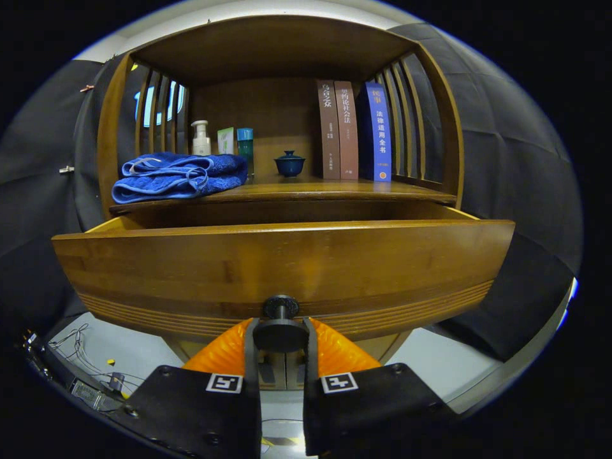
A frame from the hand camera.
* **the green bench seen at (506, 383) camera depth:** Not in the image
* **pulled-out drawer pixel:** (278, 268)
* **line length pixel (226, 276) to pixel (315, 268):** 6.0 cm
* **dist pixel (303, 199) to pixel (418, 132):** 29.5 cm
